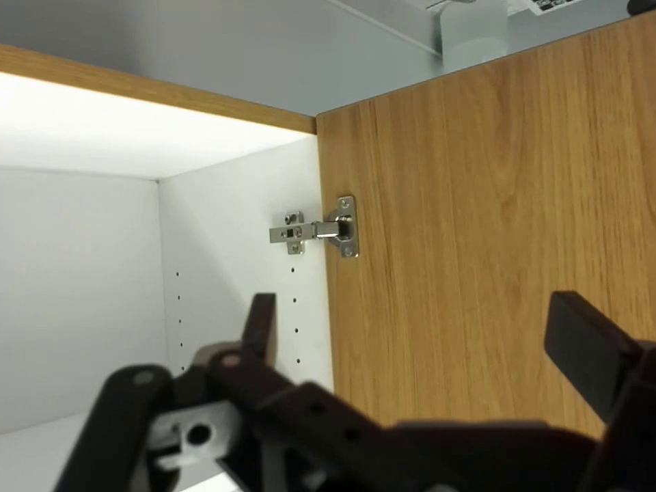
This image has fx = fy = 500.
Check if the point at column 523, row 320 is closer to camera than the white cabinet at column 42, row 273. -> Yes
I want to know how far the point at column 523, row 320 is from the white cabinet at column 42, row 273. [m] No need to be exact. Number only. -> 0.53
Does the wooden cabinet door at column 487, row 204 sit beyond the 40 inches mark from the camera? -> No
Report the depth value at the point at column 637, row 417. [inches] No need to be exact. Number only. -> 4
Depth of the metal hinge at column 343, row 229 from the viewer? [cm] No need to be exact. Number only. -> 46
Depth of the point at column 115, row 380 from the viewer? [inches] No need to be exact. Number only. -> 4
